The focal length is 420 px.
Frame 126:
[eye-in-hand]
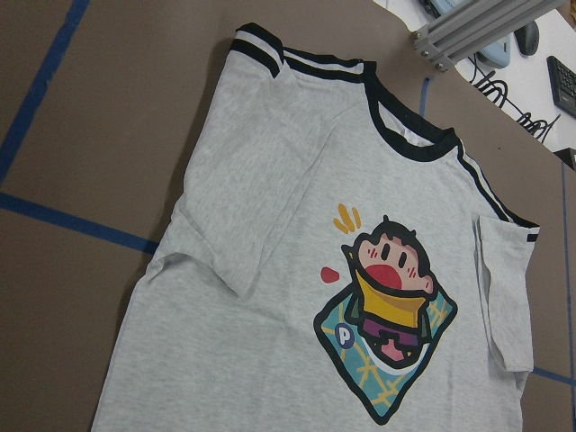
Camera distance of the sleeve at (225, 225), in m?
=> about 0.352 m
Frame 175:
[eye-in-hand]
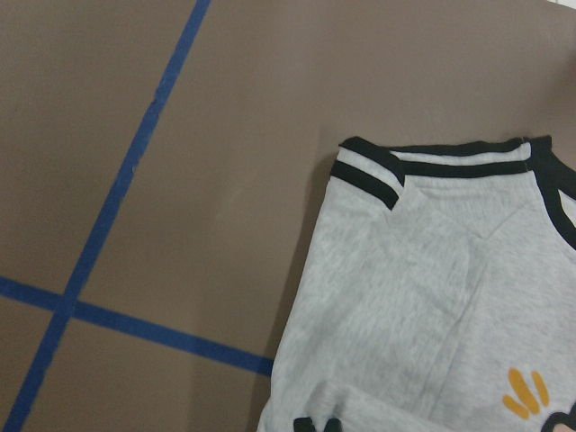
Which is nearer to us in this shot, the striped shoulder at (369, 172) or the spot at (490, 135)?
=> the striped shoulder at (369, 172)
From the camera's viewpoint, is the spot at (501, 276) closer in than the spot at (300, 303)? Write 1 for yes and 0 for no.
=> 0
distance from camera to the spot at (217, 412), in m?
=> about 0.249 m
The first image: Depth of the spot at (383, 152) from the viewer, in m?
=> about 0.497 m
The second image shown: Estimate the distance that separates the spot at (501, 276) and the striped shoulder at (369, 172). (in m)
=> about 0.129 m
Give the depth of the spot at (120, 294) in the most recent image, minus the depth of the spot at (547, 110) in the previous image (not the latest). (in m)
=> -0.805 m
